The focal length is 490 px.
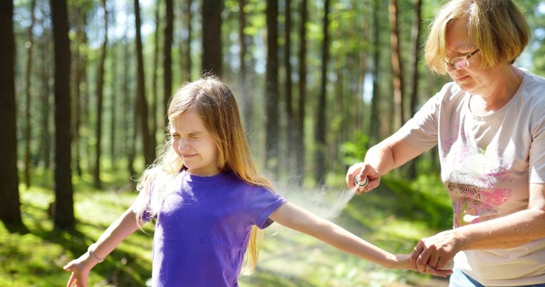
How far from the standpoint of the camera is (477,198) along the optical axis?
83.2 inches

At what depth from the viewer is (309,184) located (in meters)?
15.2

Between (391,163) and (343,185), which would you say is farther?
(343,185)

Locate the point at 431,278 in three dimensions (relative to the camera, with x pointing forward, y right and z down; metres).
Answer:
(7.13, 2.29, 1.94)

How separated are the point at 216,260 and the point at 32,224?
6.57 meters

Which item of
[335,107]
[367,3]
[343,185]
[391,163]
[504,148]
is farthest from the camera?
[335,107]

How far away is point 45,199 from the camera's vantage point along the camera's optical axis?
1179cm

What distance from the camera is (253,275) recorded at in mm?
6457

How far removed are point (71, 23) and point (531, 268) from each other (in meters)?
20.6

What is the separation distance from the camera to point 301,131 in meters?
16.3

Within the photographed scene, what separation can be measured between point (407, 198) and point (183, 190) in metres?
9.91

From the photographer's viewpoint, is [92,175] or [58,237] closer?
[58,237]

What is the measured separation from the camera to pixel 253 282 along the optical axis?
6.14m

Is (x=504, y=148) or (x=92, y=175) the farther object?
(x=92, y=175)

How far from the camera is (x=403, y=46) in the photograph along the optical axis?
3123cm

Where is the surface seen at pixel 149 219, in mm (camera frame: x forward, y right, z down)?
(2363, -585, 362)

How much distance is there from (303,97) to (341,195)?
10.7 meters

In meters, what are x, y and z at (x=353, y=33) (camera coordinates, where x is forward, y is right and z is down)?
(27.72, 4.55, -6.17)

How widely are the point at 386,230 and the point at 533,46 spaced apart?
1932 cm

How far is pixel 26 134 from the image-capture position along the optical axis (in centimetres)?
1606

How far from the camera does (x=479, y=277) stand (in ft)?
7.23

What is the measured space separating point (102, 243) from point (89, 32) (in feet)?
89.3

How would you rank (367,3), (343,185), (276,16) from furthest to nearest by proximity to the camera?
1. (367,3)
2. (276,16)
3. (343,185)
